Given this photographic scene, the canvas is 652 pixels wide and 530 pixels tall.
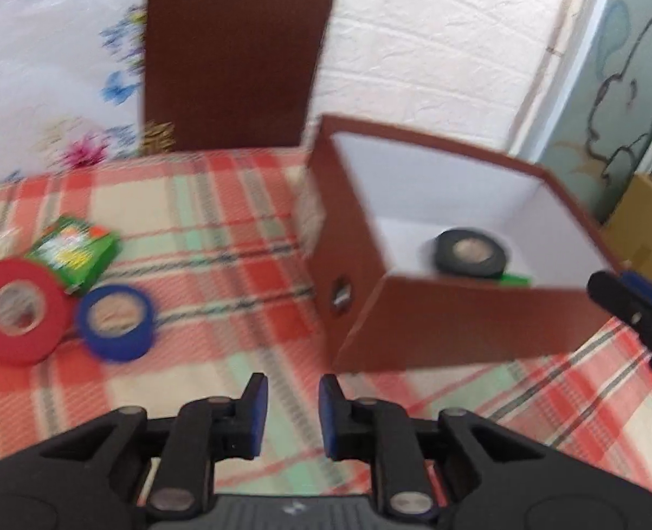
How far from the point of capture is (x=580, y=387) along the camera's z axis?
0.313 metres

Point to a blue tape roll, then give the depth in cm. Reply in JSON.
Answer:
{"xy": [116, 320], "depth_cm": 22.8}

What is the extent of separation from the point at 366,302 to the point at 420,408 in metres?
0.101

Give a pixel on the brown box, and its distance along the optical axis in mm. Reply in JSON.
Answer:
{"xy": [465, 320], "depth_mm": 237}

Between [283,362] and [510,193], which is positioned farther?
[510,193]

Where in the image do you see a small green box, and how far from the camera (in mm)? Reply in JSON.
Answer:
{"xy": [75, 252], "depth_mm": 251}

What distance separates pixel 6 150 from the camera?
1.003ft

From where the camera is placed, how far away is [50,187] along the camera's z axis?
31.7 cm

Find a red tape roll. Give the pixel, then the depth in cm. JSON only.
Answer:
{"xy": [18, 309], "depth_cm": 19.5}

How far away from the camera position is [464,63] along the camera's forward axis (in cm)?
55.1

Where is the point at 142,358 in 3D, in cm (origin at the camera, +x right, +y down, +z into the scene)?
(-11.5, 5.8, 23.1)

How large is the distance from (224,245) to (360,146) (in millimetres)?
142

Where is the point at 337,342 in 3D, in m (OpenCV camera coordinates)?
(0.007, 0.049, 0.251)

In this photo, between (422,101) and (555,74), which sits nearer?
(422,101)

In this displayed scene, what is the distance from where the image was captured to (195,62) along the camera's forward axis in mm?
362

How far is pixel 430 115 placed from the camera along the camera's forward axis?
598 millimetres

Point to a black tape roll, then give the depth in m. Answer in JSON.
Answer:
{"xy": [470, 252], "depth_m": 0.372}

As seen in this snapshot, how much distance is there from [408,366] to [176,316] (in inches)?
6.50

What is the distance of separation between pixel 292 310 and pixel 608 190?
1.342 m

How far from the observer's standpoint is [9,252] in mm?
229

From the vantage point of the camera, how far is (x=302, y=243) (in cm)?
34.0
